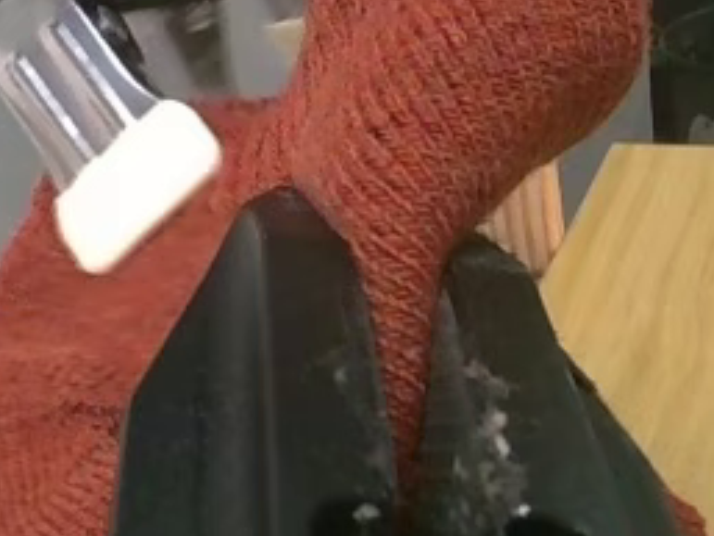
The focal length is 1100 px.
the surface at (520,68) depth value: 3 inches
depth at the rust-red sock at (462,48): 3 inches
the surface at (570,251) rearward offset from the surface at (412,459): 18 inches
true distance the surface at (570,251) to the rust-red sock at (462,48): 19 inches
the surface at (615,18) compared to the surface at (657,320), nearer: the surface at (615,18)
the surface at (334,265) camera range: 3 inches
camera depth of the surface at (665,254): 21 inches
